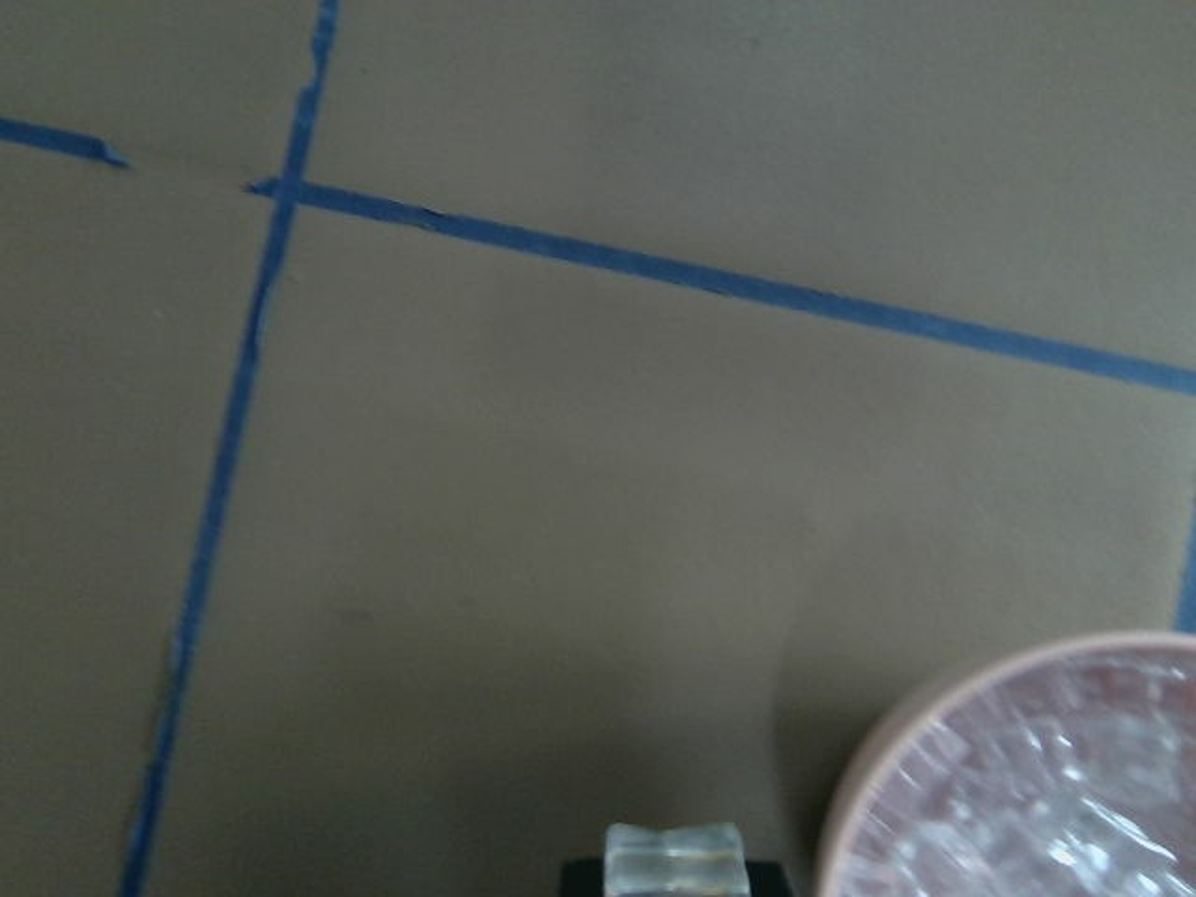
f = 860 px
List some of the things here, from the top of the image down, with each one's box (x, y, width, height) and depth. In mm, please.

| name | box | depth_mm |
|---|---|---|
| blue tape | [118, 0, 220, 897] | 374 |
| blue tape | [0, 118, 129, 50] | 386 |
| blue tape | [299, 183, 897, 213] | 361 |
| clear plastic piece | [835, 652, 361, 245] | 292 |
| clear plastic piece | [604, 824, 145, 73] | 147 |

